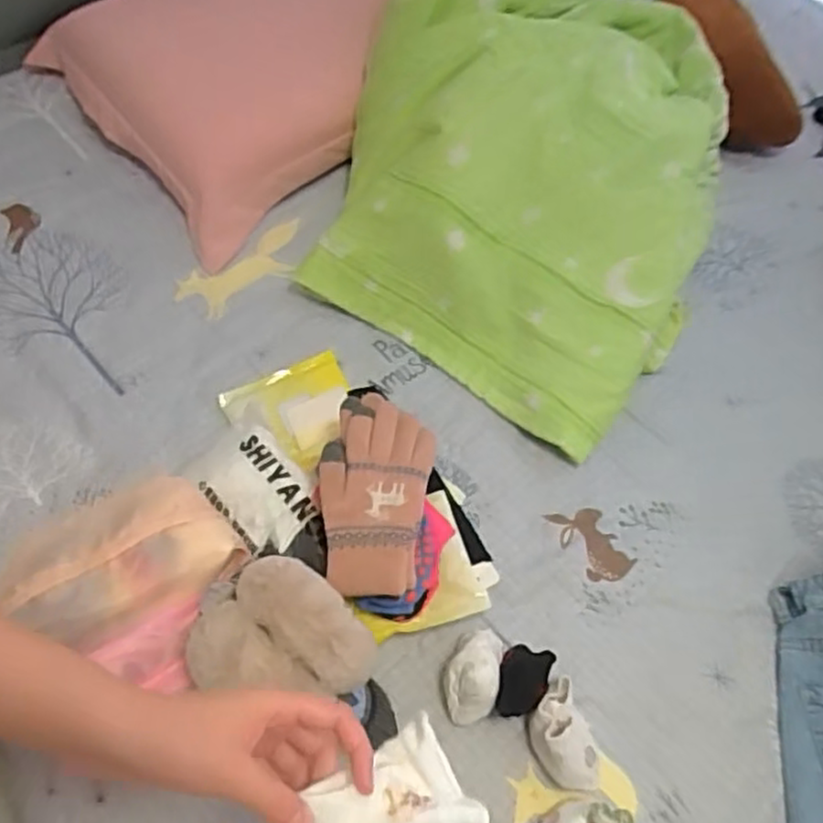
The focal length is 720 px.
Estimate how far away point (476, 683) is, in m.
0.669
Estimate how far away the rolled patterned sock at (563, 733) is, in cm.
67.2
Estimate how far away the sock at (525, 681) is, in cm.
70.0
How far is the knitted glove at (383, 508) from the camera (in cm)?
70.0
